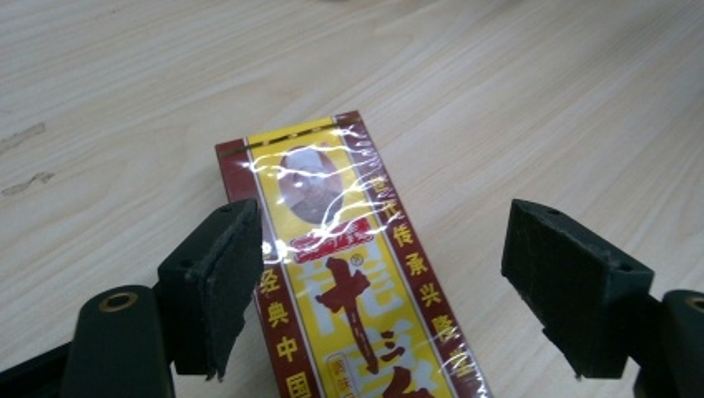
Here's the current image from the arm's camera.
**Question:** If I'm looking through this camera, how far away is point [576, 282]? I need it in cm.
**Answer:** 7 cm

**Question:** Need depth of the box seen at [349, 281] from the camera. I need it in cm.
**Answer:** 12 cm

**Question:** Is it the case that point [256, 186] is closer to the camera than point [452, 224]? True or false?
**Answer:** True

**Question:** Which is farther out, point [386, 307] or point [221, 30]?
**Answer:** Point [221, 30]

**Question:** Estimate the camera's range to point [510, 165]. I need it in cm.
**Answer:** 17 cm

